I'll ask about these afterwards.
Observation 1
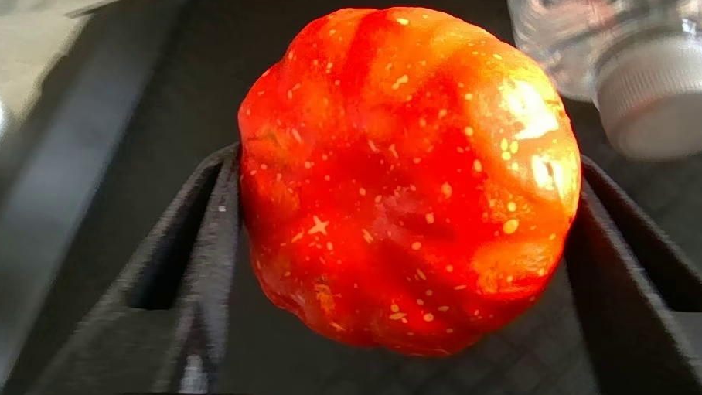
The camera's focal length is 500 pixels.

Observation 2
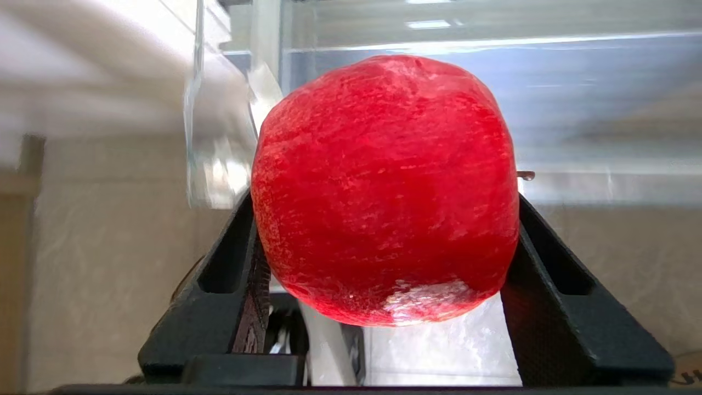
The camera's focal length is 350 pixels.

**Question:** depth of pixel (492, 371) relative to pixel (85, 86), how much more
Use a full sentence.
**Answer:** The extra depth of pixel (492, 371) over pixel (85, 86) is 376 mm.

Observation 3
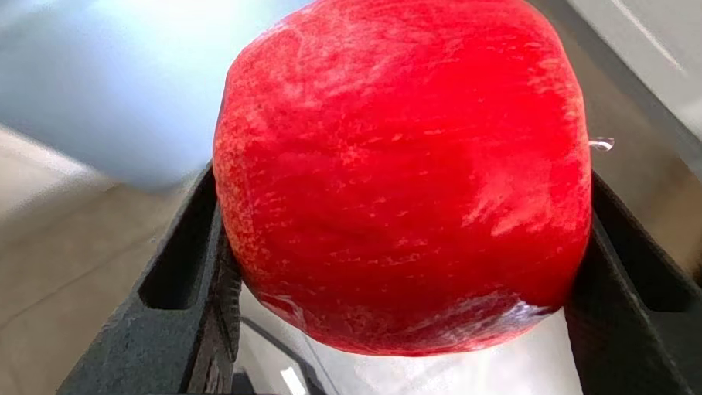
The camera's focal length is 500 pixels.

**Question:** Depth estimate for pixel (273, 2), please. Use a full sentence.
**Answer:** From the viewpoint of this photo, pixel (273, 2) is 793 mm away.

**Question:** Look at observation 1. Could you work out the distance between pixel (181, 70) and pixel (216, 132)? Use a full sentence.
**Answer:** Taking depth into account, pixel (181, 70) and pixel (216, 132) are 62 mm apart.

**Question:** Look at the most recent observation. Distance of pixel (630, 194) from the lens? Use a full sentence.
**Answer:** Looking through the camera, pixel (630, 194) is about 1105 mm away.

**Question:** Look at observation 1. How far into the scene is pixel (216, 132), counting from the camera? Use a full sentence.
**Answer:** Looking through the camera, pixel (216, 132) is about 256 mm away.

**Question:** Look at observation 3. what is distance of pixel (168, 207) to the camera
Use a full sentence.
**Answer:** From the lens, pixel (168, 207) is about 1193 mm away.

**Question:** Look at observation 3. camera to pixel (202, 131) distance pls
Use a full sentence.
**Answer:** As far as I can tell, pixel (202, 131) is 988 mm from the camera.

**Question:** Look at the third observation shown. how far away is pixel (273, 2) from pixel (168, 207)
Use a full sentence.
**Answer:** The real-world distance between pixel (168, 207) and pixel (273, 2) is approximately 611 mm.

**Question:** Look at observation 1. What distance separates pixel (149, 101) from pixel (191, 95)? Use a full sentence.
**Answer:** The 3D distance between pixel (149, 101) and pixel (191, 95) comes to 29 mm.

